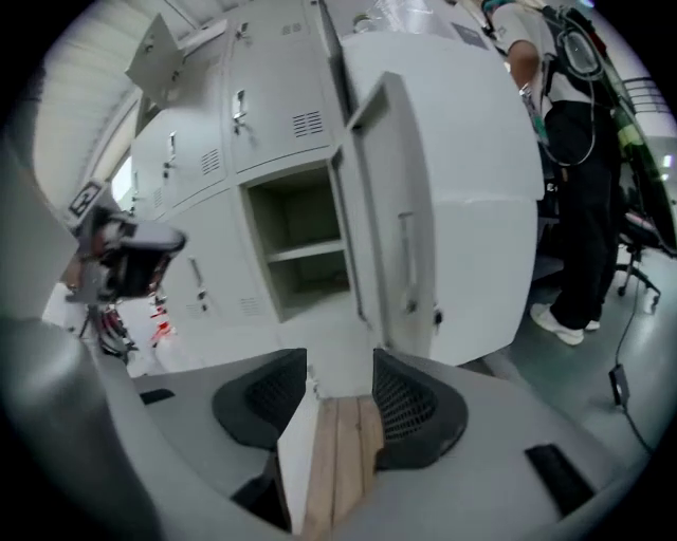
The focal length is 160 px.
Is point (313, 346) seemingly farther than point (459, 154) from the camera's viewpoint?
Yes

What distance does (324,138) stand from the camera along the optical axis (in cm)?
30.9

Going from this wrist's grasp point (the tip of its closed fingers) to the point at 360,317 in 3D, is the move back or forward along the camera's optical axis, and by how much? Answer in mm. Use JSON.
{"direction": "forward", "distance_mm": 346}

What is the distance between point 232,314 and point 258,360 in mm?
536

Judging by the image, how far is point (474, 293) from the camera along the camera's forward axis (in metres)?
0.342

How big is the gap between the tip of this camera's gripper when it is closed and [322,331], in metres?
0.398

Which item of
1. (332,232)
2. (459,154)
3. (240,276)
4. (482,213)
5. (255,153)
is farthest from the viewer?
(332,232)

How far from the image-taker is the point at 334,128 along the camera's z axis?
0.985 feet

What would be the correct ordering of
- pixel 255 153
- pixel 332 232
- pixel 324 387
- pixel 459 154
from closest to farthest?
1. pixel 459 154
2. pixel 255 153
3. pixel 324 387
4. pixel 332 232

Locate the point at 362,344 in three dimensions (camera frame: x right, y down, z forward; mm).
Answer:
(73, 233, 492)

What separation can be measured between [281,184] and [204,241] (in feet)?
1.076

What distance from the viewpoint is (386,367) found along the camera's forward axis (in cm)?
7.8

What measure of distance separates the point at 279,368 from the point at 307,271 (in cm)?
79.1

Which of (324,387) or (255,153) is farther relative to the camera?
(324,387)

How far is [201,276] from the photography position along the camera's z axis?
440mm

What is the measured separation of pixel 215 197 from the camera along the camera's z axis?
1.168 ft

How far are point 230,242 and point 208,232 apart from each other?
0.084 m

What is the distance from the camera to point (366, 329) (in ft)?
1.543

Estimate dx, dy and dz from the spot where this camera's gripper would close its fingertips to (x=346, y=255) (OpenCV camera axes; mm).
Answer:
(24, -99, 290)

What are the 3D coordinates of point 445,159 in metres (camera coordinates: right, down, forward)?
(0.222, -0.240, 0.257)

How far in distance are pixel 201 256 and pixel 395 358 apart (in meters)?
0.585

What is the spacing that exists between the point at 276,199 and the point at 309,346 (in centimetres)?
59.9

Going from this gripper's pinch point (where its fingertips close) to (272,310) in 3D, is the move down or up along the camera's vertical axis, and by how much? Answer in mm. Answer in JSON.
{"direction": "down", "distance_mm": 60}

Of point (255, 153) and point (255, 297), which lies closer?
point (255, 153)

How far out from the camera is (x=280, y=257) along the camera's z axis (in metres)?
0.465

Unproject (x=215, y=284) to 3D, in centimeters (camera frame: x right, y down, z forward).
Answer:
(-40.6, 3.7, 44.7)

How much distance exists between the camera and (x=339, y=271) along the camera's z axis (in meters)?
0.835
